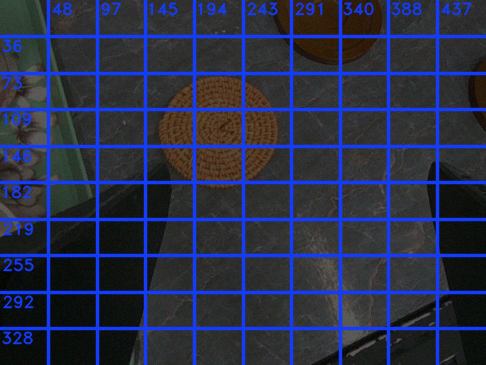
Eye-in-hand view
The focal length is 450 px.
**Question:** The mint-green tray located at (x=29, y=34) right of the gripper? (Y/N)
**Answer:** N

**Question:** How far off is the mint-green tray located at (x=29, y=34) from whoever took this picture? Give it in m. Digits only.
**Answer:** 0.366

